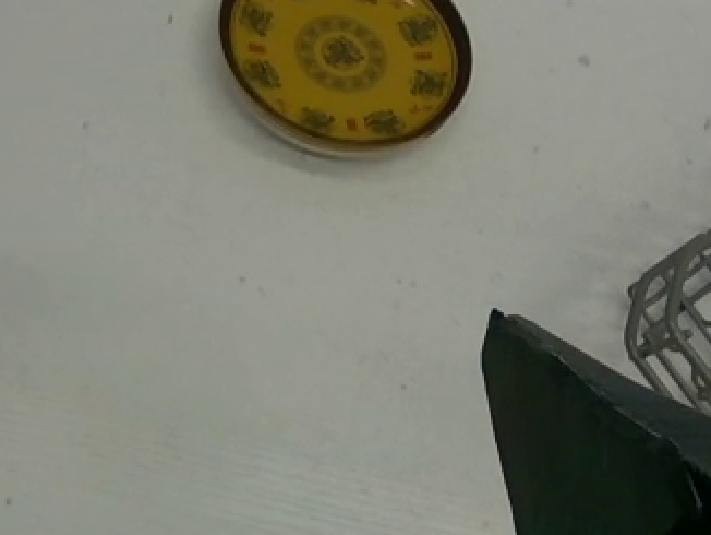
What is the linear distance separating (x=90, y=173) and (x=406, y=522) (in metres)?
0.24

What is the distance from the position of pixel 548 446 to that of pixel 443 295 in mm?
351

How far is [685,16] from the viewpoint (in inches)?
23.78

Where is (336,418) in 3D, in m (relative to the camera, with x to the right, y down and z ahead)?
(-0.010, 0.076, 0.434)

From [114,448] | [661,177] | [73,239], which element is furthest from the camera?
[661,177]

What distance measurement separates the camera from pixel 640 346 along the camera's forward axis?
1.503 feet

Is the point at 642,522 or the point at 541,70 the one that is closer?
the point at 642,522

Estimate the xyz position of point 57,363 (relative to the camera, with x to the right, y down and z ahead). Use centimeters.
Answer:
(-14.7, 4.7, 40.8)

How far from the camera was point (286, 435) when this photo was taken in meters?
0.42

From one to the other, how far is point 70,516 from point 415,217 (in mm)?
243

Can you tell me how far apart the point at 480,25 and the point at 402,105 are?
102mm

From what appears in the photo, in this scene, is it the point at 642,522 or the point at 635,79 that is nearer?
the point at 642,522

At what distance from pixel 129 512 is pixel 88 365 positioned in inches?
2.89

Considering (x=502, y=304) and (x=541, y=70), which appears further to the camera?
(x=541, y=70)

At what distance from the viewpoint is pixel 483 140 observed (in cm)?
52.2

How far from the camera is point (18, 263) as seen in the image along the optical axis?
422 mm

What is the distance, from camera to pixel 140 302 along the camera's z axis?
0.43m

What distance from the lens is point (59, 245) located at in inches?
16.97

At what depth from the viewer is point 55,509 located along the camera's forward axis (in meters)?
0.38

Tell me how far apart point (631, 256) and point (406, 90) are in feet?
0.54

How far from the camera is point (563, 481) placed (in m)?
0.12

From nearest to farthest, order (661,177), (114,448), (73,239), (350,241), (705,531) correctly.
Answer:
(705,531)
(114,448)
(73,239)
(350,241)
(661,177)

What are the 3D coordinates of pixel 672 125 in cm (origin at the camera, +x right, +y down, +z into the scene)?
(20.2, -9.1, 56.3)
